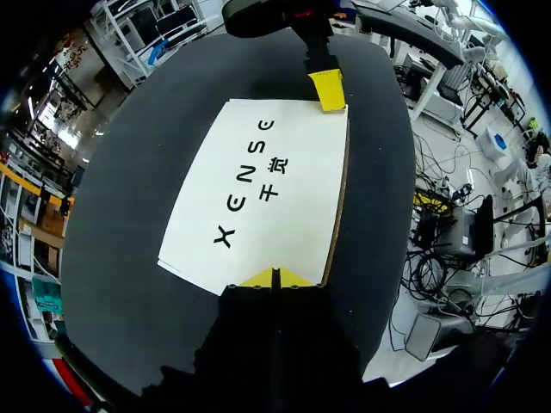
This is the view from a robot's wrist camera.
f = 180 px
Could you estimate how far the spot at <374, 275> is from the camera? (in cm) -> 14.9cm.
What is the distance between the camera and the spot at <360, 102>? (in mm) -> About 217mm.
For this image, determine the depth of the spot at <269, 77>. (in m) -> The camera is 0.254m from the spot at <269, 77>.
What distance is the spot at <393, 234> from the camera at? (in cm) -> It's about 15.9cm away.
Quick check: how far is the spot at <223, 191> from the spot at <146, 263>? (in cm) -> Somewhere around 15.1cm.
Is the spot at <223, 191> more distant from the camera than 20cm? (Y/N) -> N
